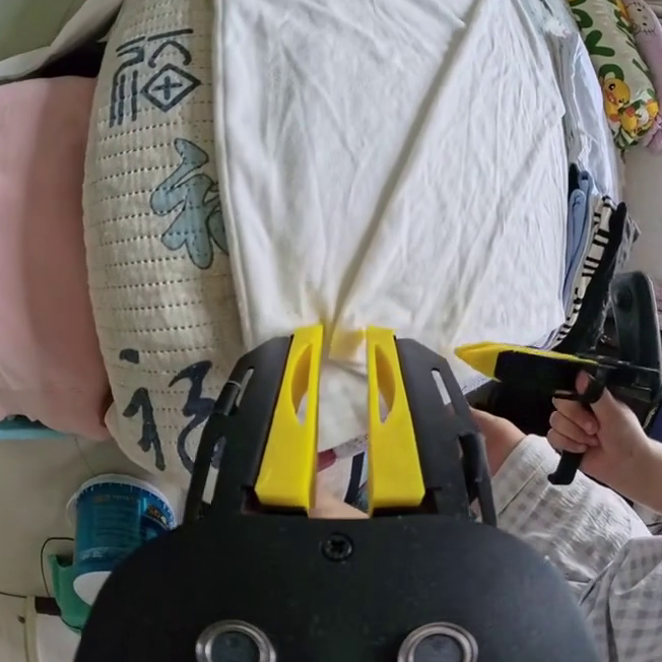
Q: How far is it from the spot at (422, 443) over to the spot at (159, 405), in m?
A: 0.16 m.
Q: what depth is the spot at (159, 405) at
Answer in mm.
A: 156 mm.
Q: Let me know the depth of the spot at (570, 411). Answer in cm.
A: 19 cm.
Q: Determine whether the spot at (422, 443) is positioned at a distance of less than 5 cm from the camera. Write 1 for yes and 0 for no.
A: 0
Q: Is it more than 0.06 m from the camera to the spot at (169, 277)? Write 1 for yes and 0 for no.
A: 1
